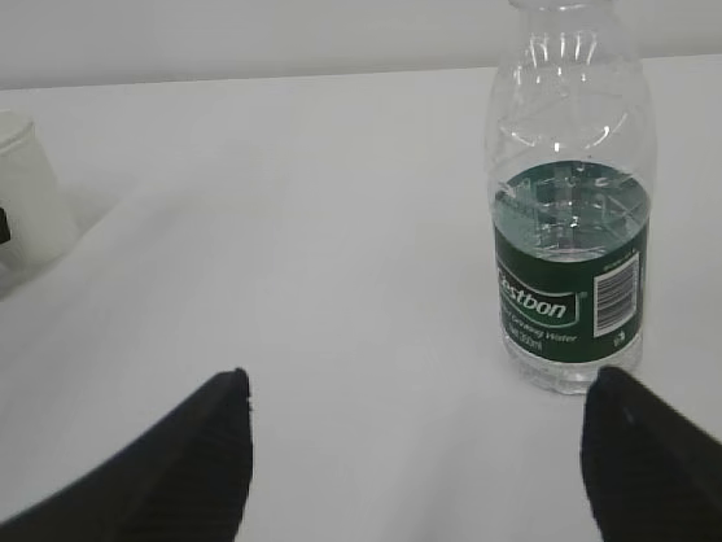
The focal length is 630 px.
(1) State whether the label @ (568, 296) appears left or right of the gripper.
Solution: right
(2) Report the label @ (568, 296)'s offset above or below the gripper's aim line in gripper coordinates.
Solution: down: 3.6 cm
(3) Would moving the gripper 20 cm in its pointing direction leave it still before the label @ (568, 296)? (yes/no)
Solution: no
